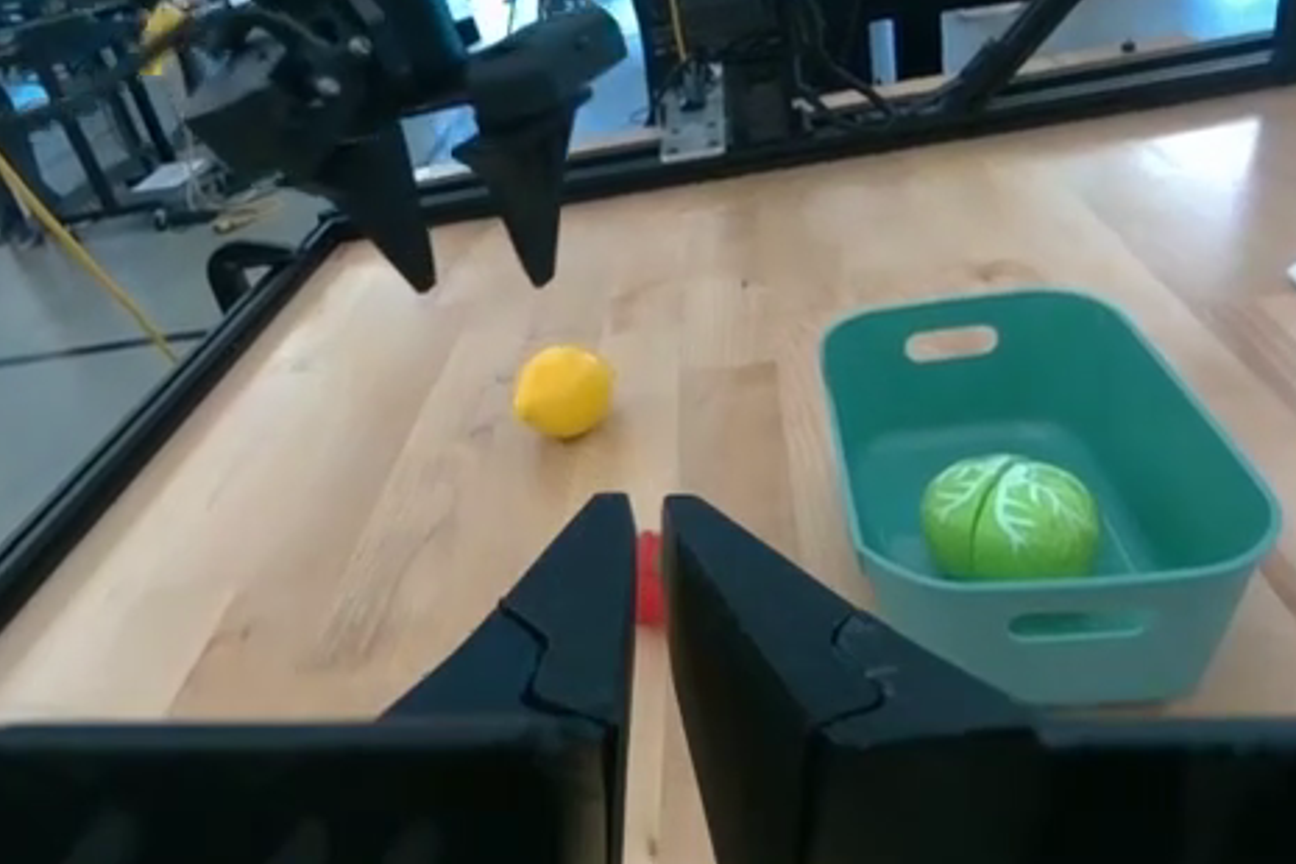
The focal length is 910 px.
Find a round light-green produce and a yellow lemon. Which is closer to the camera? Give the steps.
Round light-green produce: pixel (1013, 525), depth ≈ 26.3 cm
Yellow lemon: pixel (567, 374), depth ≈ 40.9 cm
Depths: 26.3 < 40.9
Closer to the camera: round light-green produce
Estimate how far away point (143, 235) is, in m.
3.828
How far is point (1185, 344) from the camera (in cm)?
38.2
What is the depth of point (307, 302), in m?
0.649
